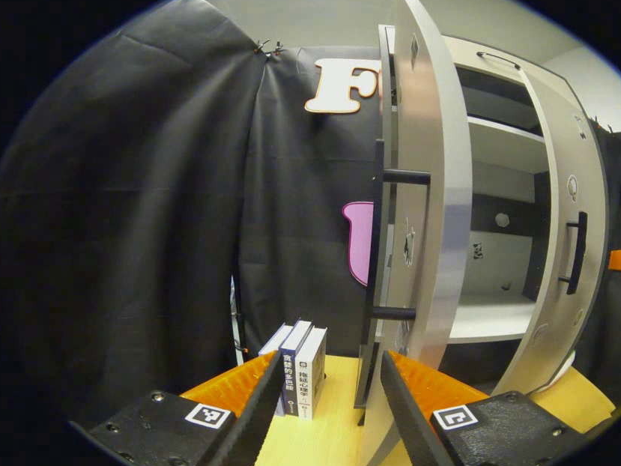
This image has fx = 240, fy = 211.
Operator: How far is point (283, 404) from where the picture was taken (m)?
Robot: 0.422 meters
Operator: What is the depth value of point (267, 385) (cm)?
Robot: 9.6 centimeters
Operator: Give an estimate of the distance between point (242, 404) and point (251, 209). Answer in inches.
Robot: 25.1 inches
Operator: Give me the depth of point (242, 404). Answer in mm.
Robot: 74 millimeters
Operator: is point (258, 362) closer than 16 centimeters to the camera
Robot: Yep
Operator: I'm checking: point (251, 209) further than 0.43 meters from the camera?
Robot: Yep
